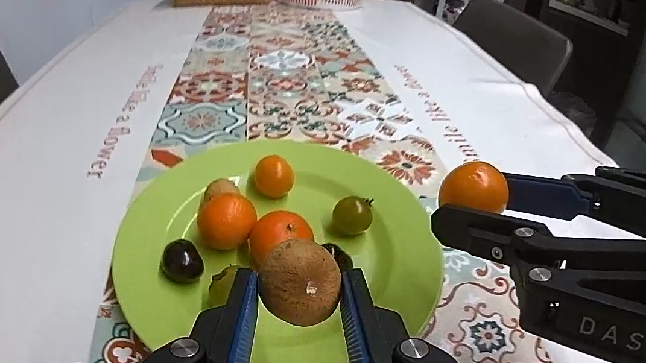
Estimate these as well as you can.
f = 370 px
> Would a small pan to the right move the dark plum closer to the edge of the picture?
yes
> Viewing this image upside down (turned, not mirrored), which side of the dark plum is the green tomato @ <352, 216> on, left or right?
left
